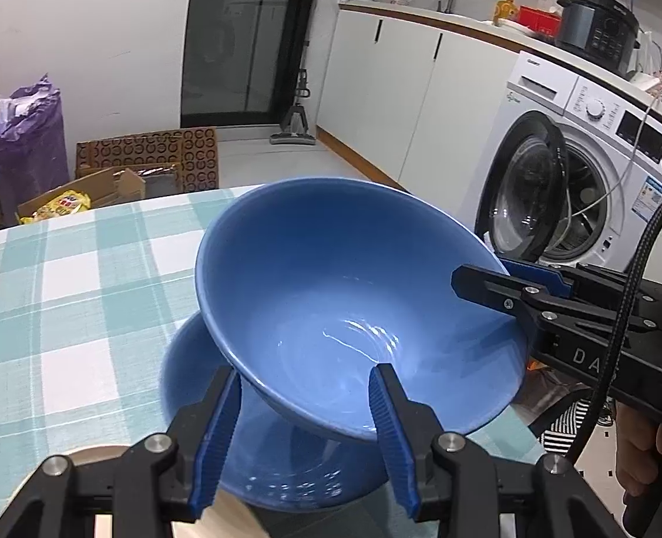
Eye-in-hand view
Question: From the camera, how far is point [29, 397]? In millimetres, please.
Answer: 226 mm

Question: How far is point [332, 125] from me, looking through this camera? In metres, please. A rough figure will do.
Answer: 1.95 m

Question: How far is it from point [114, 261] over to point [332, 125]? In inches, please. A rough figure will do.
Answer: 70 in

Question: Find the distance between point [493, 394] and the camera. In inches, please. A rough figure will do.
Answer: 6 in

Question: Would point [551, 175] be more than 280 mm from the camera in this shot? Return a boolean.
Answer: true

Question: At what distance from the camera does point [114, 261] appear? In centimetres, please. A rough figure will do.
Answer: 39 cm

